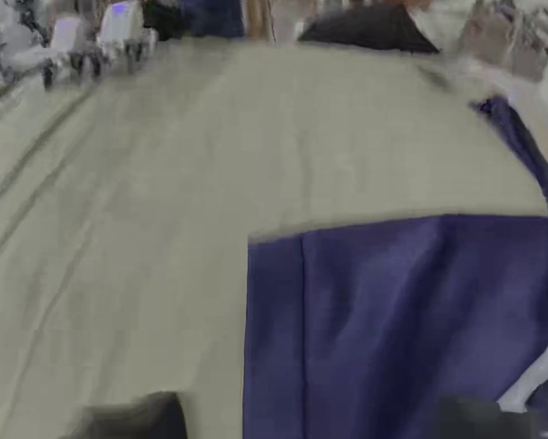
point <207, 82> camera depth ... 65 cm
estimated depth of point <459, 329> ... 24 cm
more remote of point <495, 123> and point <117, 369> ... point <495, 123>
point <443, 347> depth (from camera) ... 23 cm
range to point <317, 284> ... 27 cm
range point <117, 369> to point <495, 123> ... 74 cm
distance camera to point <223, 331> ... 26 cm
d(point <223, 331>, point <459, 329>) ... 21 cm
